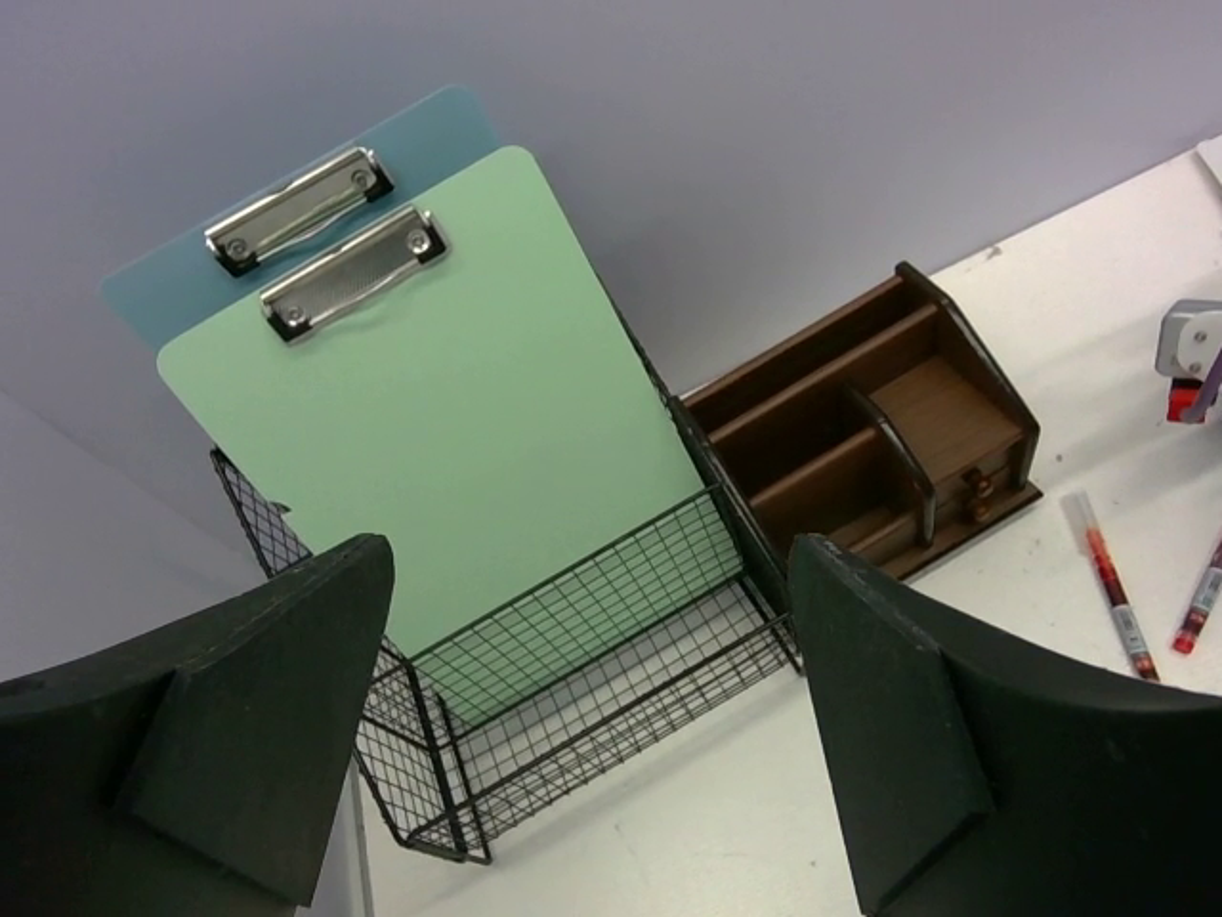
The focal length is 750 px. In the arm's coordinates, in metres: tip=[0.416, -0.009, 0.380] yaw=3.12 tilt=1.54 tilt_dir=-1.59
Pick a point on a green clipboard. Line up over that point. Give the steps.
Green clipboard: pixel (472, 419)
Where the gripper would land: (800, 866)
Offset right in the picture ≈ -0.123 m
Offset up in the picture ≈ 0.191 m
Picture right, in the arm's axes = (cos(yaw), sin(yaw)) = (cos(3.12), sin(3.12)) = (-1.000, 0.022)
Picture up, in the arm's axes = (-sin(yaw), cos(yaw)) = (-0.022, -1.000)
Move = offset right × picture right + offset up × picture up = -0.123 × (-1.000, 0.022) + 0.191 × (-0.022, -1.000) = (0.119, -0.194) m
Goal = tip + move = (0.416, -0.009) + (0.119, -0.194) = (0.535, -0.203) m
Distance to move = √(0.119² + (-0.194)²) = 0.228 m
Already lined up (within 0.02 m)? 0.228 ≥ 0.02, so no
